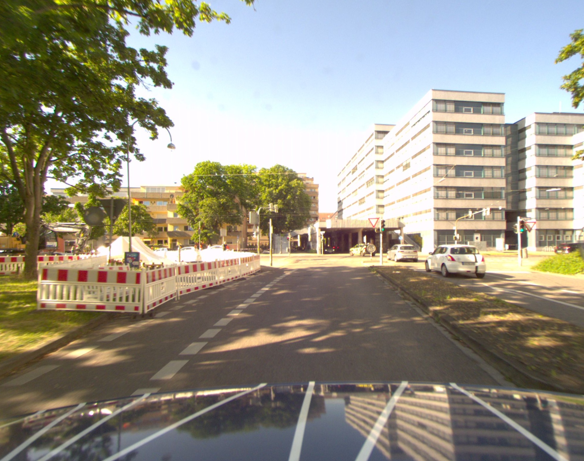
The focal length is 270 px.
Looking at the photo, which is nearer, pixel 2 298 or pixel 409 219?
pixel 2 298

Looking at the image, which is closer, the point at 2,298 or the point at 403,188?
the point at 2,298

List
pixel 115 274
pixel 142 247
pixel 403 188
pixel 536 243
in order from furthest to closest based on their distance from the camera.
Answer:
1. pixel 403 188
2. pixel 536 243
3. pixel 142 247
4. pixel 115 274

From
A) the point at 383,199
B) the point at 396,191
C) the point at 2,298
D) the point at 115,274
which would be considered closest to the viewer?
the point at 115,274

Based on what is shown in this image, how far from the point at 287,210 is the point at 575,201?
55.3 meters

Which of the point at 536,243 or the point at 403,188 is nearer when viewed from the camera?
the point at 536,243

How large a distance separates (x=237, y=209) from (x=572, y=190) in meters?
60.9

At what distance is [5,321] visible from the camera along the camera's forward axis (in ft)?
20.4

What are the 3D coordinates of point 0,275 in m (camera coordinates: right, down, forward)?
(-14.30, 2.26, 14.59)

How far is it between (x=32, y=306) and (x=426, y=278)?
12.8m

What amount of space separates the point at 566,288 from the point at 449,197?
41172mm

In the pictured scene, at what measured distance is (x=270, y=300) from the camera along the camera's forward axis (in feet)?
27.4

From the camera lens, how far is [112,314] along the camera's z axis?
616cm

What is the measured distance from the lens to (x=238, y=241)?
194ft

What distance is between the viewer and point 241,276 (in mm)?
12590

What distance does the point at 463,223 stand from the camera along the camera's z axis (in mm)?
45645

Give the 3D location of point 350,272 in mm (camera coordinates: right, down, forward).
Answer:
(3430, 2453, 15680)

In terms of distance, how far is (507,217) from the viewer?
169 feet

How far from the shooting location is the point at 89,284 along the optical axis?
618 centimetres

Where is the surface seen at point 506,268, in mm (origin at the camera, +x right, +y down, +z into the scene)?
(14607, 2552, 17446)

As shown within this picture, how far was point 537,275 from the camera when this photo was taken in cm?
1335

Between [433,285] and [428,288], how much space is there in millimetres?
848

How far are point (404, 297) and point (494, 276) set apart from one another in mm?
8944
